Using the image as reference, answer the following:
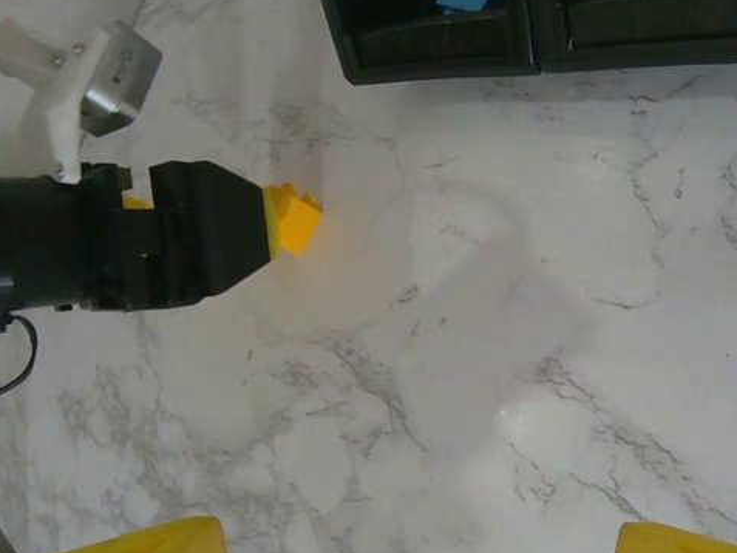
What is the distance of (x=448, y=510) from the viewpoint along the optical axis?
252mm

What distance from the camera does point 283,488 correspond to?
12.43 inches

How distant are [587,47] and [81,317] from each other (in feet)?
1.447

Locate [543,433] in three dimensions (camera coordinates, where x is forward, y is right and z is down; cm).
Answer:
(23.8, 7.1, 6.4)

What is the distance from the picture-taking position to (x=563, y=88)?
287 mm

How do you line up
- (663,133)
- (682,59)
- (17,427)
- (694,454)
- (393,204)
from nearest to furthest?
(694,454) → (682,59) → (663,133) → (393,204) → (17,427)

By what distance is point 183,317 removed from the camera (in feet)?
1.390

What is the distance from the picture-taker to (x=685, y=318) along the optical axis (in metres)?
0.218

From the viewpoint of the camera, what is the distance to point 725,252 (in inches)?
8.52

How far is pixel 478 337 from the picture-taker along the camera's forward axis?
27.2 cm

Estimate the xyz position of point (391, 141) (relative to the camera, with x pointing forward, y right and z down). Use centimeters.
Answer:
(35.0, 1.4, -7.6)

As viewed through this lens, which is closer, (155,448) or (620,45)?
(620,45)

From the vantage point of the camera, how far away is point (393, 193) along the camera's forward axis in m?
0.336

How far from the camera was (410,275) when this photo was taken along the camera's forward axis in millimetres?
309

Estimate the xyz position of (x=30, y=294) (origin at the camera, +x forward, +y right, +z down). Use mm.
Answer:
(250, -133, 7)

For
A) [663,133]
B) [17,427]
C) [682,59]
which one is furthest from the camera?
[17,427]

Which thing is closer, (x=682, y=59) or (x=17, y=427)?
(x=682, y=59)

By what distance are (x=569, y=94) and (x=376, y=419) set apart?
0.179 m

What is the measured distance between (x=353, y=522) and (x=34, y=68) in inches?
9.45

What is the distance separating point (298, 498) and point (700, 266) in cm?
21.8

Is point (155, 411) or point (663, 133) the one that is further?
point (155, 411)

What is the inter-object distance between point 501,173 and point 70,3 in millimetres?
577

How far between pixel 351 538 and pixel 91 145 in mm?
488
